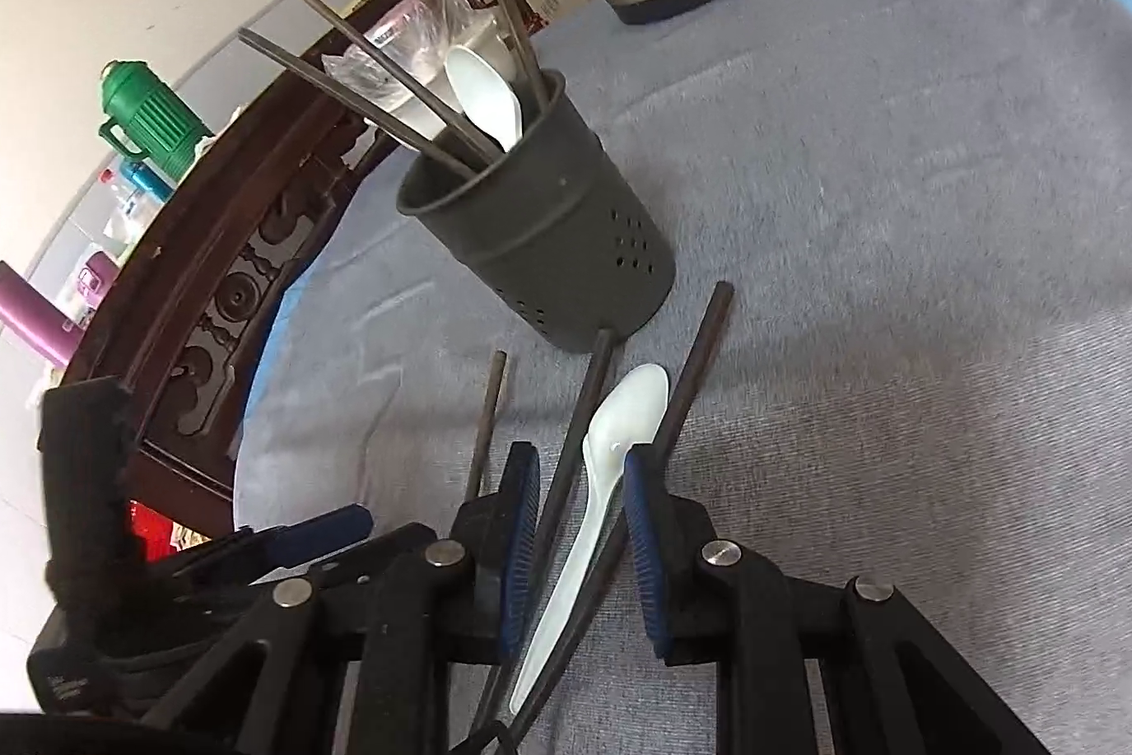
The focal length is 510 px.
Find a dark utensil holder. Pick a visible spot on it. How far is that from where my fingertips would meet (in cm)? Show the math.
Where the fingertips would meet: pixel (580, 463), depth ≈ 12.9 cm
Dark utensil holder: pixel (551, 228), depth ≈ 17.4 cm
Forward = object depth − fingertip depth = 17.4 − 12.9 = 4.5 cm
Right of the fingertips ≈ -1.0 cm
Down from the fingertips ≈ -7.0 cm
Straight-line distance = √(forward² + right² + down²) = √(4.5² + (-1.0)² + (-7.0)²) = 8.4 cm
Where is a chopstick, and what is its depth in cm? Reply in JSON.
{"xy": [427, 150], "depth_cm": 19.9}
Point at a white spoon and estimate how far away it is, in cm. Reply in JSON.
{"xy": [491, 105], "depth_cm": 19.5}
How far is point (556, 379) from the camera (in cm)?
22.7
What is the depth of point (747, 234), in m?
0.214
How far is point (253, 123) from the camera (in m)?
0.510
